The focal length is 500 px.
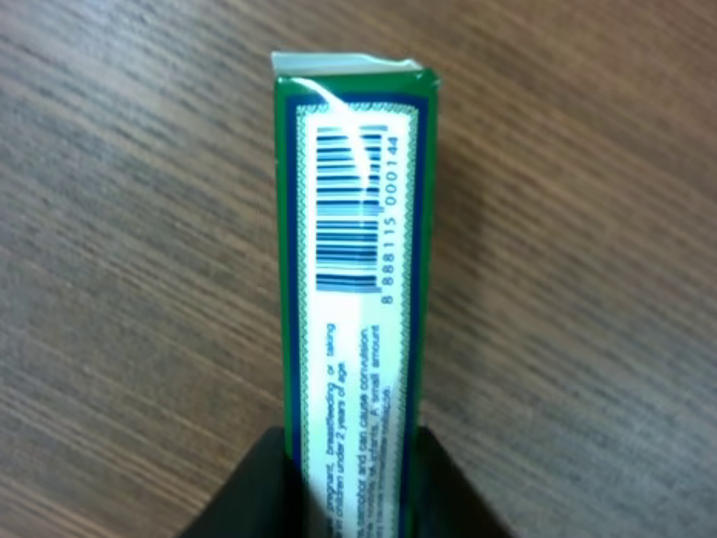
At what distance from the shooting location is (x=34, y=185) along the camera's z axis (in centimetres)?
10.6

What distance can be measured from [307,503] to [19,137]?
0.095 meters

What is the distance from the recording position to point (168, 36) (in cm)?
10.2

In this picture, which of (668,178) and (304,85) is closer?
(304,85)

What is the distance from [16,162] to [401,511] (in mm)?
104

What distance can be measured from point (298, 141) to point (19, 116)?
77 millimetres

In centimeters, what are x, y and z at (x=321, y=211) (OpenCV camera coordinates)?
(-0.5, -0.8, 6.7)

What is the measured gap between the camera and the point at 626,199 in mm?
106

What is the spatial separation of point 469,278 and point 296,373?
0.050 m

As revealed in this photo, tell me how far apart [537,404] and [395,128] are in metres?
0.076

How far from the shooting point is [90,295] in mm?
109

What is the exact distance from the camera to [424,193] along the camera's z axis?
6.8cm

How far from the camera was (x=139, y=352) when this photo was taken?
0.110 metres

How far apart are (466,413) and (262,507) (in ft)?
0.195

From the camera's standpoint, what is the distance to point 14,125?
0.105 metres

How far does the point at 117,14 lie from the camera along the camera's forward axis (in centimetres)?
10.2

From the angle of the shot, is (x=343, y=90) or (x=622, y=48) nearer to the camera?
(x=343, y=90)

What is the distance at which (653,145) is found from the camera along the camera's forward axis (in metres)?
0.105

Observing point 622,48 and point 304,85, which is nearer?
point 304,85

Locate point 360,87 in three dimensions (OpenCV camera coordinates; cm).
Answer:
(0.0, -2.3, 6.3)

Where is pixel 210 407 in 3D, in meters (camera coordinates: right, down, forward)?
(-0.033, 0.031, 0.112)
